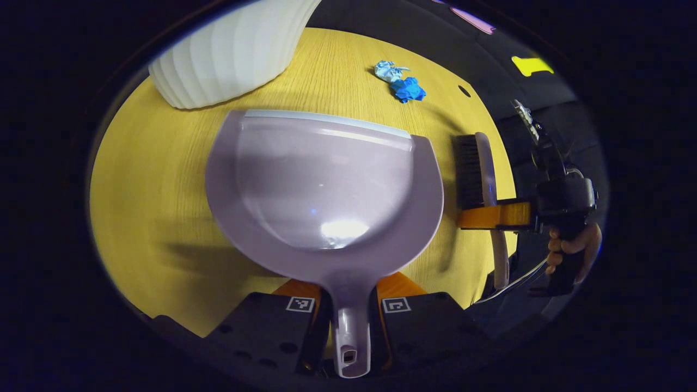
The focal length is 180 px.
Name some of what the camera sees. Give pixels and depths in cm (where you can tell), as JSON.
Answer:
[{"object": "trash", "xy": [399, 85]}, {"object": "white ribbed garbage bin", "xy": [228, 51]}, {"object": "pale lilac dustpan", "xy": [324, 184], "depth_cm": 14.3}, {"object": "yellow wood-grain counter", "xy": [147, 207]}, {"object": "small broom", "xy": [476, 169]}]

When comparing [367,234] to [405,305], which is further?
[367,234]

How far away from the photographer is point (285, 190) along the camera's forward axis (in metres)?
0.134

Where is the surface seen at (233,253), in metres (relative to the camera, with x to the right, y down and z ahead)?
(-0.103, 0.055, 0.126)

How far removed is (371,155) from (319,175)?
0.052 metres

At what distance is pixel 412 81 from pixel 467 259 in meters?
0.325

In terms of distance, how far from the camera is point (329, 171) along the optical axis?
0.477 feet

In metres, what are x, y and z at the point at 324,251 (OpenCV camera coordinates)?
(-0.018, 0.045, 0.129)

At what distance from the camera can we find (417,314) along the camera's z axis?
0.059 m

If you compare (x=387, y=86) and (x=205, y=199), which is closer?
(x=205, y=199)

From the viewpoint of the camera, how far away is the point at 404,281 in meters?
0.099

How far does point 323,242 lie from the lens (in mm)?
133

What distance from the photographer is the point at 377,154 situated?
0.155 metres

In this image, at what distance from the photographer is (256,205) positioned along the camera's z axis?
12.4 centimetres

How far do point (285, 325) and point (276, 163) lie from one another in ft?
0.428

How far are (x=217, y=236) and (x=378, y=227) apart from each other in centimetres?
14.6

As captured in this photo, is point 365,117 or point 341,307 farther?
point 365,117

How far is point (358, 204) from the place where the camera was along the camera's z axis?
148 mm
